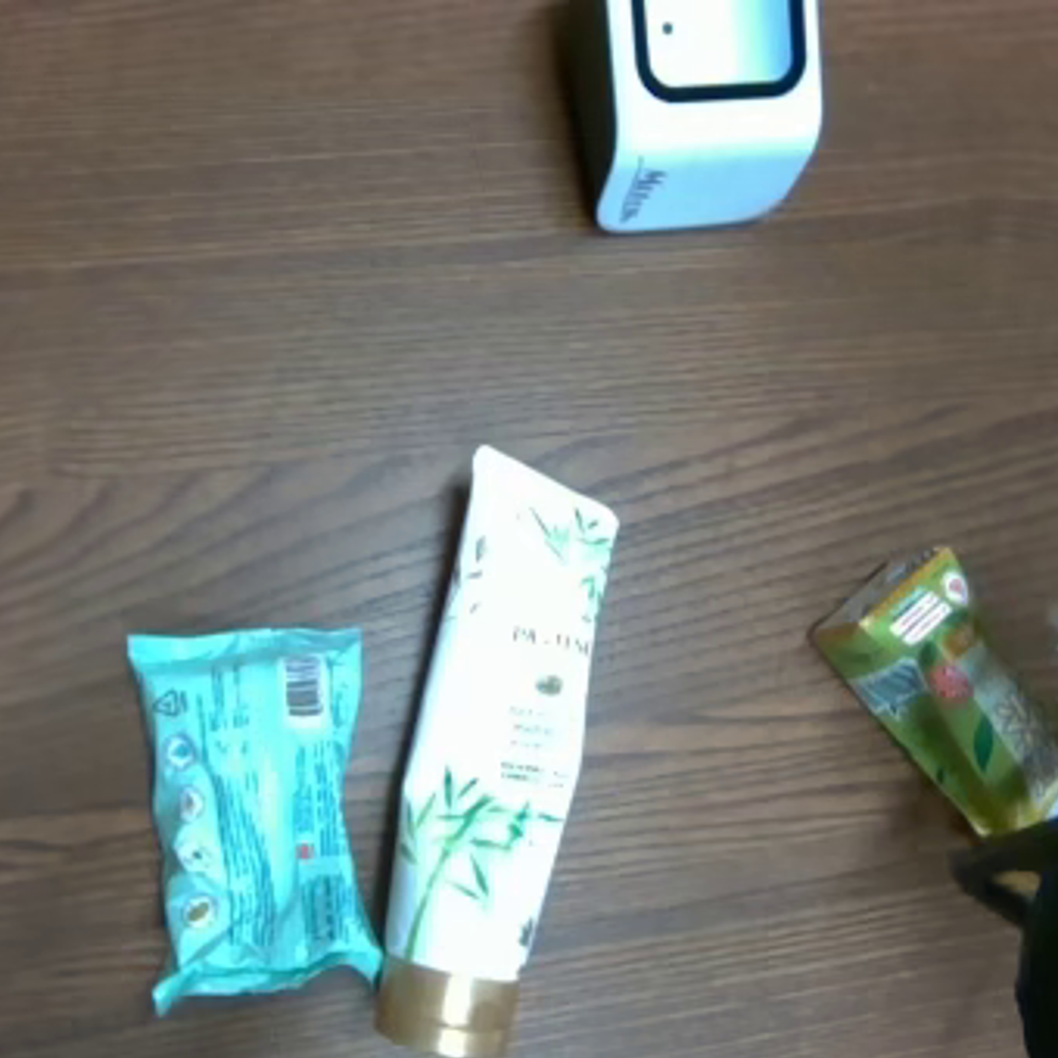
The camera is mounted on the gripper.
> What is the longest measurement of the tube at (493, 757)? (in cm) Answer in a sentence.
The longest side of the tube at (493, 757) is approximately 20.3 cm.
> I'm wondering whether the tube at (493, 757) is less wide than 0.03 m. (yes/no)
no
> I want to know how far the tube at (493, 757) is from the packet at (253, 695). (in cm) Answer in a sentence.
The real-world distance between the tube at (493, 757) and the packet at (253, 695) is approximately 9.0 cm.
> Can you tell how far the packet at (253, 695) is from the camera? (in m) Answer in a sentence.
The packet at (253, 695) lies at roughly 0.367 m from the camera.
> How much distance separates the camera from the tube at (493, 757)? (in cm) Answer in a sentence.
The tube at (493, 757) appears at a camera distance of 36.2 cm.
